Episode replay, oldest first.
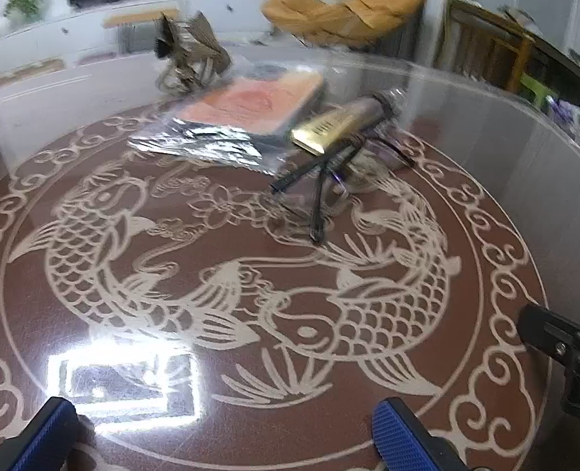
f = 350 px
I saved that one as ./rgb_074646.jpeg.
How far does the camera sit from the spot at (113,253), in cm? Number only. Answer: 14.7
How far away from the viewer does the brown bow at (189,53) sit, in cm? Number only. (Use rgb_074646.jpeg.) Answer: 25.2
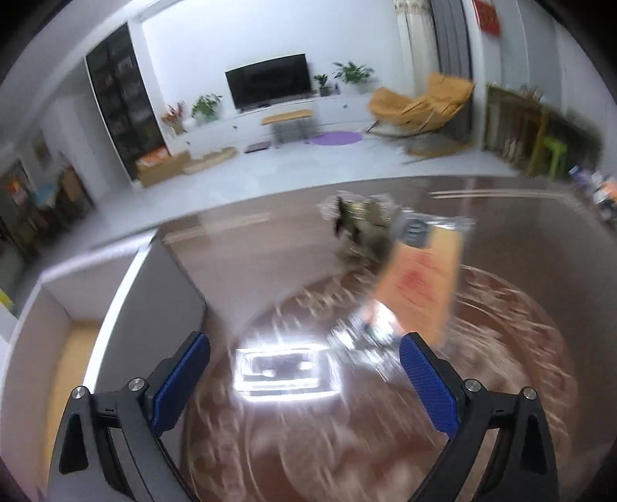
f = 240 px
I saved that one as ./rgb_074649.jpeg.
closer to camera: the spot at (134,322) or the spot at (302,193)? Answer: spot at (134,322)
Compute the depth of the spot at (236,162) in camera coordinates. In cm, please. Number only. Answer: 217.0
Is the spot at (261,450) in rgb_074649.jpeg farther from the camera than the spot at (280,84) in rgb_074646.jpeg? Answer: no
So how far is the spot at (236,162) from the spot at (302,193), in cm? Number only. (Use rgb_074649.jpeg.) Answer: 215.2
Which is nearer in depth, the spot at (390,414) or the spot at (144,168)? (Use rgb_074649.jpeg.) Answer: spot at (390,414)
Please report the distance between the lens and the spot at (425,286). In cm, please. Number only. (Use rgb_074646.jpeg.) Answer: 15.9
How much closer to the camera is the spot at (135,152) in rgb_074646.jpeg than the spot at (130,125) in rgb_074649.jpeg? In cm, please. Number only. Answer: 188.2
